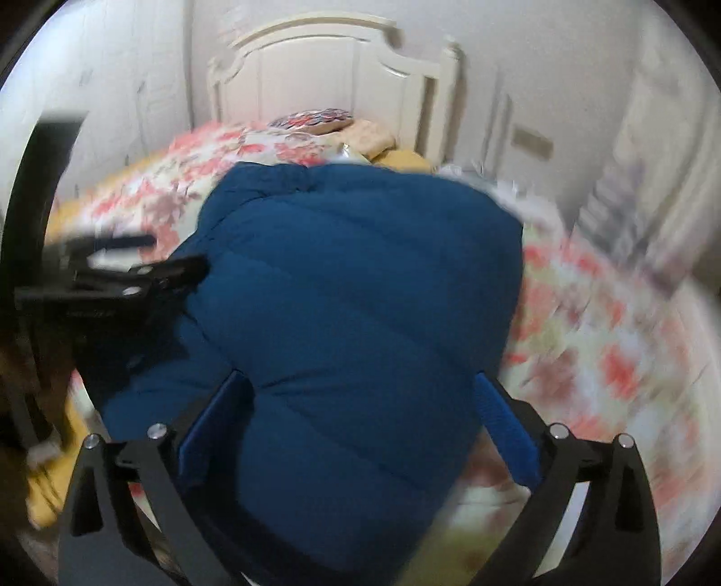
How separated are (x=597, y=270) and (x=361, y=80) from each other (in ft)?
3.817

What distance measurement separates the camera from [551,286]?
29.1cm

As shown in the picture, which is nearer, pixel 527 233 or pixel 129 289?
pixel 129 289

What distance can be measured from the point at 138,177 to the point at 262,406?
56.4 centimetres

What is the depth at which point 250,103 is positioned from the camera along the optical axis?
4.155 feet

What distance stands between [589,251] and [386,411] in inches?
19.59

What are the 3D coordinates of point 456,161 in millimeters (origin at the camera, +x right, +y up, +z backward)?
(414, 579, -1043)

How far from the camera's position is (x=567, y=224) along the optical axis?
0.917 meters

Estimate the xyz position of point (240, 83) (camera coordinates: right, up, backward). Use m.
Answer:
(-0.722, 1.286, -1.193)

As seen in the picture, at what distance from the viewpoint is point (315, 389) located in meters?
0.107

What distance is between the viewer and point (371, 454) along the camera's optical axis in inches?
3.67

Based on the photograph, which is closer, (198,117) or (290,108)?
(290,108)

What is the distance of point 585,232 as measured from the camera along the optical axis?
0.657 m

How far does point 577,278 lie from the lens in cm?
30.9

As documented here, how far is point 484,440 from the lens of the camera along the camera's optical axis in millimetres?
165

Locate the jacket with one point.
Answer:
(352,316)

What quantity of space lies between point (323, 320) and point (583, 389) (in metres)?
0.249

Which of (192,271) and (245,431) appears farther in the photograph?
(192,271)
